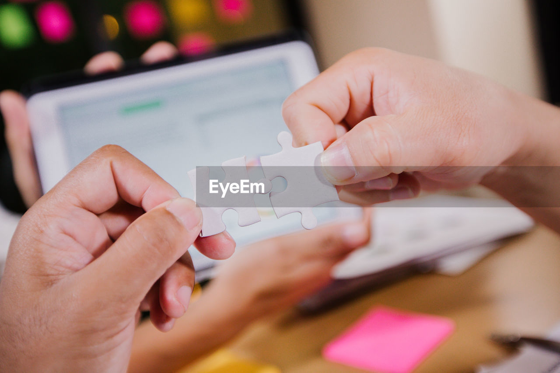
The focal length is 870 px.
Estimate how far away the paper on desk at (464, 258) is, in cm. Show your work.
Opposite edges: (435, 266), (501, 245)
Real size ≈ 4.3 cm
Size in the image = √((501 − 435)² + (266 − 245)²) = 69 px
Depth = focal length × real size / size in the image = 870 × 4.3 / 69 = 54.2 cm
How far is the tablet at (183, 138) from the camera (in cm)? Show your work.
Opposite edges: (30, 132), (287, 132)
Real size ≈ 15.1 cm
Size in the image = 287 − 30 = 257 px
Depth = focal length × real size / size in the image = 870 × 15.1 / 257 = 51.1 cm
